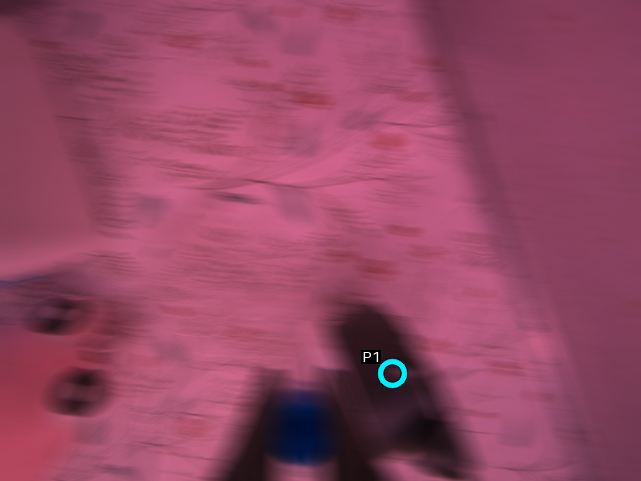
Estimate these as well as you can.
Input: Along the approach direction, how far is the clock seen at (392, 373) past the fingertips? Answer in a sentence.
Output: The forward distance from the fingertips along the gripper's pointing direction to the clock seen at (392, 373) is 4 centimeters.
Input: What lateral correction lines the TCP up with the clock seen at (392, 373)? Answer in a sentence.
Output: Measured left/right from the fingertips, the clock seen at (392, 373) sits 5 centimeters right.
